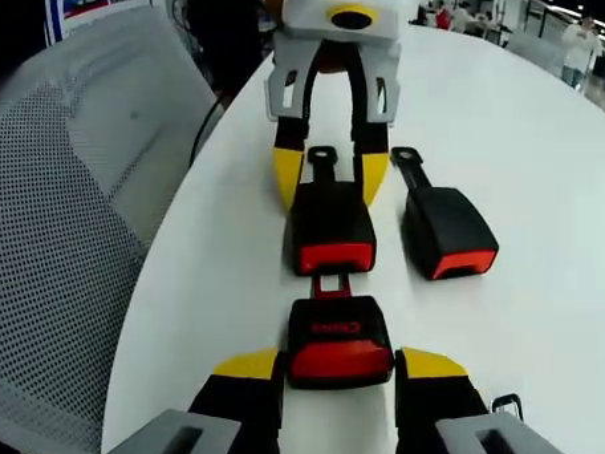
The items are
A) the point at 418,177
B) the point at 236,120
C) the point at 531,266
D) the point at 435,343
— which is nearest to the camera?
the point at 435,343

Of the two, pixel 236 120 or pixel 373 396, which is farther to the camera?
pixel 236 120

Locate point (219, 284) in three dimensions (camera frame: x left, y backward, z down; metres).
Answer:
(0.057, -0.184, 0.040)

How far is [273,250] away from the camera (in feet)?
0.662

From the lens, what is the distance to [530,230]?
194 millimetres

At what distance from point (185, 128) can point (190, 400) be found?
0.300m

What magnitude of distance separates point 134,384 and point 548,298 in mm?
298

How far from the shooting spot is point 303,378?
0.114 metres

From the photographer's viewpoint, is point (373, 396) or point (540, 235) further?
point (540, 235)

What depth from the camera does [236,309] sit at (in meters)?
0.171

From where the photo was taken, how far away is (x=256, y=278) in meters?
0.187

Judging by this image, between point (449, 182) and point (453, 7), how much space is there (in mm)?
5747

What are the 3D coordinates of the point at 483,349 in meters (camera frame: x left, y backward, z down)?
(-0.110, -0.137, 0.079)

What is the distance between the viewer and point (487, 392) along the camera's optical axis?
0.388ft

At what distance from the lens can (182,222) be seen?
225mm

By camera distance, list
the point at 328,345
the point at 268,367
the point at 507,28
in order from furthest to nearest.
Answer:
1. the point at 507,28
2. the point at 328,345
3. the point at 268,367

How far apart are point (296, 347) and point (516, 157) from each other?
0.341 m

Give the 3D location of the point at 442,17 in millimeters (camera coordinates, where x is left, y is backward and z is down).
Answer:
(-2439, -3562, -3781)

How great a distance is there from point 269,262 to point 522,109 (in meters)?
0.537

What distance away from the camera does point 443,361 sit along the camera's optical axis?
0.084 m

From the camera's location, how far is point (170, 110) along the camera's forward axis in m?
0.296

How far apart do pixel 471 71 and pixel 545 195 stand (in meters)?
0.489

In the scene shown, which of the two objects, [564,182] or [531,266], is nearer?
[531,266]
